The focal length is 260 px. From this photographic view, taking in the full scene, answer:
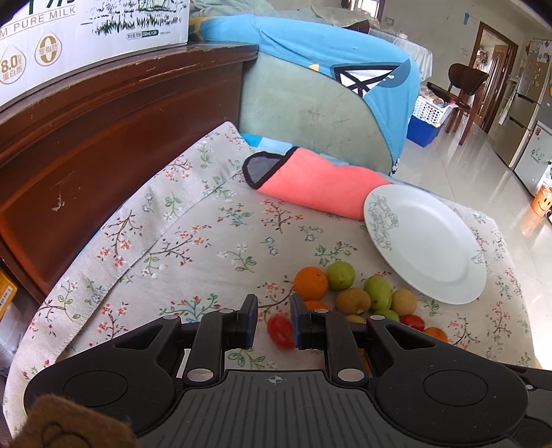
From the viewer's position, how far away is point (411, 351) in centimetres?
6.6

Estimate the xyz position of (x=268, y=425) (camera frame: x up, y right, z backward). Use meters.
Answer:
(-0.040, -0.002, -0.044)

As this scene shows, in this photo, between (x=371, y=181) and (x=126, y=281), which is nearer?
(x=126, y=281)

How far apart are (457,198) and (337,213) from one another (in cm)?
120.8

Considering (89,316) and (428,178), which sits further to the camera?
(428,178)

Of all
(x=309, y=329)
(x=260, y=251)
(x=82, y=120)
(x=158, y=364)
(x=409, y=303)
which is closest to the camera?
(x=158, y=364)

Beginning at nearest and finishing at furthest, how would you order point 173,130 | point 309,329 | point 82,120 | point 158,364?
1. point 158,364
2. point 309,329
3. point 82,120
4. point 173,130

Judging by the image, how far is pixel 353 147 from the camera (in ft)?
1.459

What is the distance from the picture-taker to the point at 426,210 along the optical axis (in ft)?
1.149

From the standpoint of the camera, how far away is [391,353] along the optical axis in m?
0.068

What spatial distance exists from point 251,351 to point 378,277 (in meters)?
0.134

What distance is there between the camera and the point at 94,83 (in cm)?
14.1

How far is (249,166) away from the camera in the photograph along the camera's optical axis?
378 mm

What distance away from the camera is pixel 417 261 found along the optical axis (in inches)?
10.93

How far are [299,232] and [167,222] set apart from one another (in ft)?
0.497

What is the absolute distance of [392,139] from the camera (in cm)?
40.5

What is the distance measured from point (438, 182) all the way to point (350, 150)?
106.4cm

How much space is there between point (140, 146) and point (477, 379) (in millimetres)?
321

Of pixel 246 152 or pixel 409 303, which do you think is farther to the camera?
pixel 246 152

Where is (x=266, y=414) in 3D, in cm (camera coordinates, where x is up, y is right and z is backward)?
(-3.9, -0.2, -4.8)

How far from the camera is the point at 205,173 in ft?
1.065

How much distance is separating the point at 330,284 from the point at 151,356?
18.4 centimetres

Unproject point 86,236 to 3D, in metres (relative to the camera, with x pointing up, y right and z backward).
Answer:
(0.002, -0.195, -0.212)
